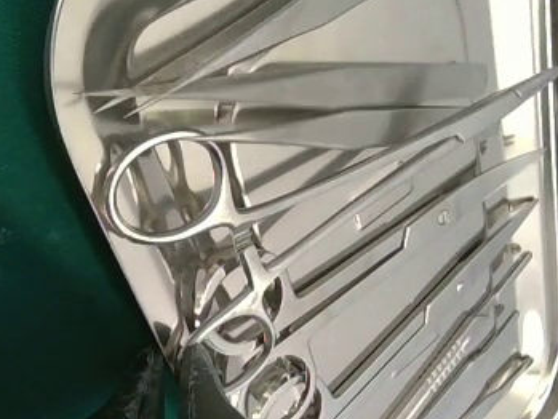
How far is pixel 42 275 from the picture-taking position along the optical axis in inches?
4.66

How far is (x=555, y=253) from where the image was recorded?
0.248 metres

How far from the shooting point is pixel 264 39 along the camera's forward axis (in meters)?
0.141

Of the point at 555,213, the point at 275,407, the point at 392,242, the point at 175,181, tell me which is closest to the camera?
the point at 175,181

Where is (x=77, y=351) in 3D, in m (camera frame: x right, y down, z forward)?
(-0.043, 0.030, 0.127)

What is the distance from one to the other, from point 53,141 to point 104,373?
53 mm

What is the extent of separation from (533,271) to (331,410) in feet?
0.347

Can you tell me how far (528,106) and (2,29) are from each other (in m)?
0.171

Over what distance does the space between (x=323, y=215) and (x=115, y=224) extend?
0.201 ft

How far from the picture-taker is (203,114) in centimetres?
13.5

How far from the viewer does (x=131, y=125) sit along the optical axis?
0.123 m

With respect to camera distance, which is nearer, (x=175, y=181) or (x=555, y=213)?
(x=175, y=181)

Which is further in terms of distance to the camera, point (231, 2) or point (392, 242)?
point (392, 242)

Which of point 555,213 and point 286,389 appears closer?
point 286,389

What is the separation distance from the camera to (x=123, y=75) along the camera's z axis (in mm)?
120

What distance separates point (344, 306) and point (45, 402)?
8.7 centimetres

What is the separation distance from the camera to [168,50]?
126mm

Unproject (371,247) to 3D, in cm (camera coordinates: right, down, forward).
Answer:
(2.6, 1.1, 18.1)

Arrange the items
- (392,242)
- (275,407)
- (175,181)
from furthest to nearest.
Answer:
(392,242), (275,407), (175,181)

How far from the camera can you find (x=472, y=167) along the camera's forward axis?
206 mm

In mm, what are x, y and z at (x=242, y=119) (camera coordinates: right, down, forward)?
(-9, -20, 141)

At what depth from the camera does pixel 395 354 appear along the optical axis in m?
0.201
